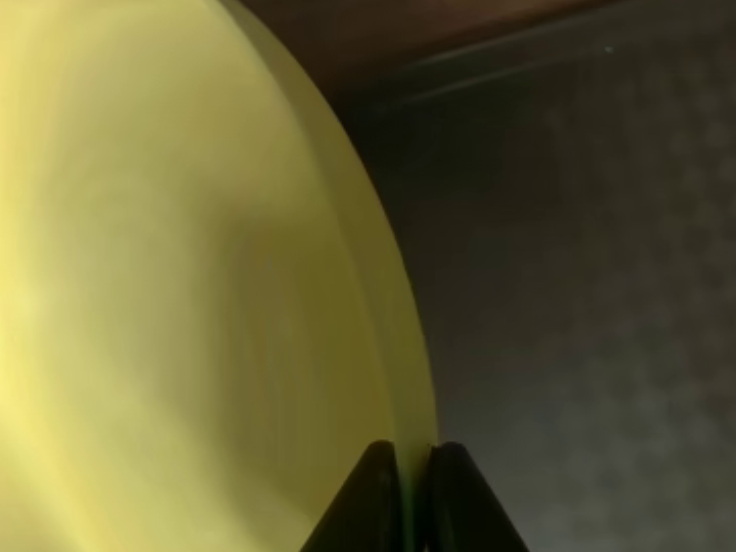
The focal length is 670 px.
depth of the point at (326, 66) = 33.3 cm
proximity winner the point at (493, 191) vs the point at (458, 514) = the point at (458, 514)
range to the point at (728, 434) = 28.0 cm
